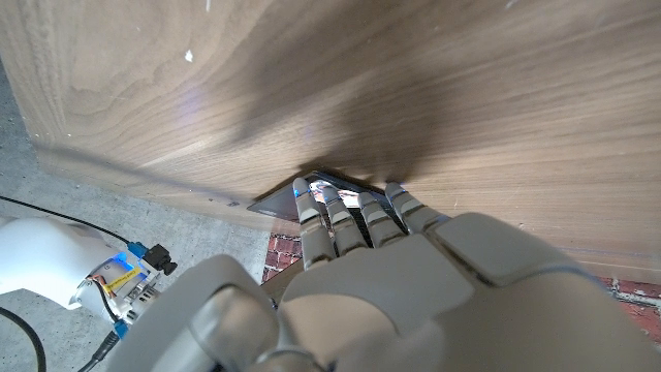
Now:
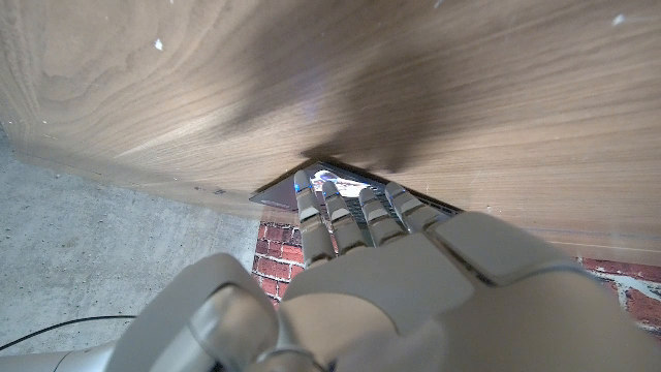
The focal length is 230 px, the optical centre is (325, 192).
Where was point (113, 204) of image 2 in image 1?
[128, 214]
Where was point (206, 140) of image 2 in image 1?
[225, 152]
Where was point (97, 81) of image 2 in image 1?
[123, 94]
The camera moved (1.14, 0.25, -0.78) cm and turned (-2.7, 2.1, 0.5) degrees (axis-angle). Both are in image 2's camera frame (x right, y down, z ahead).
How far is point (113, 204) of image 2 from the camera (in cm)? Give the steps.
Match in image 1: (128, 214)
Lens distortion: small
Without the rotation = (128, 214) rotated by (2.7, -2.1, -0.5) degrees = (114, 205)
Parallax in x = 114 − 113 = 1 px, too small to triangulate
Estimated depth ≈ 78.6 cm
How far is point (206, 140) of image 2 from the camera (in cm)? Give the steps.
Match in image 1: (225, 152)
Lens distortion: small
Without the rotation = (225, 152) rotated by (2.7, -2.1, -0.5) degrees = (213, 141)
Parallax in x = 213 − 206 = 7 px, too small to triangulate
Estimated depth ≈ 21.9 cm
